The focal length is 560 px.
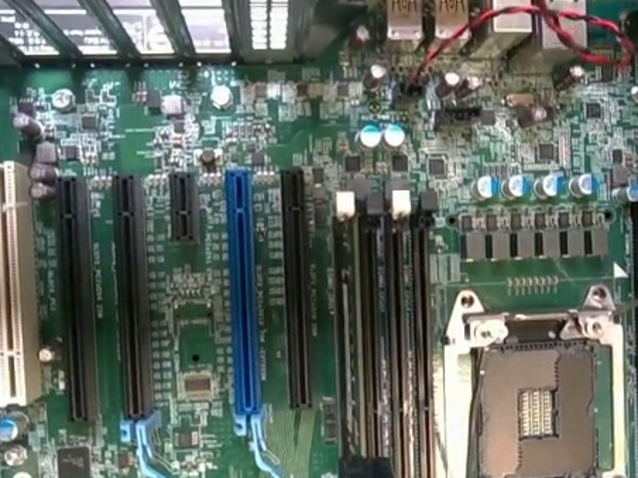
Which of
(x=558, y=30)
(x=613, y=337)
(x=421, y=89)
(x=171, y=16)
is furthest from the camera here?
(x=613, y=337)

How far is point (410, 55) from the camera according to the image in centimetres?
22.2

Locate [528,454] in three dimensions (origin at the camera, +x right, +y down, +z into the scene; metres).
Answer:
(0.085, 0.088, 0.220)

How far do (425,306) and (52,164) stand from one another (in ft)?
0.498

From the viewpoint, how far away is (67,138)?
0.688 ft

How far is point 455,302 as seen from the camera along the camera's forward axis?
0.726 ft

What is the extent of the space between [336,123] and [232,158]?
0.141 feet

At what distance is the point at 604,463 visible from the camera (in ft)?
0.736

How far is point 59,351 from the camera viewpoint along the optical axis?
0.667 feet

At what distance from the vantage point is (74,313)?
0.666ft

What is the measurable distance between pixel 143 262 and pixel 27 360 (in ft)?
0.173

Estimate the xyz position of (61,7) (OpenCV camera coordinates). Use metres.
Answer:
(-0.077, -0.069, 0.168)

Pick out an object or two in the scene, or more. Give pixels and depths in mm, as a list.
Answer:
- empty CPU socket [537, 406]: 222 mm

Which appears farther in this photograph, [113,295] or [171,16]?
[113,295]

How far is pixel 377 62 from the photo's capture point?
0.725 ft

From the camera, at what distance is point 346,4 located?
0.687ft

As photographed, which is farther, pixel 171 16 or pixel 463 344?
pixel 463 344

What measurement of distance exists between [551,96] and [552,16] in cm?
11.6
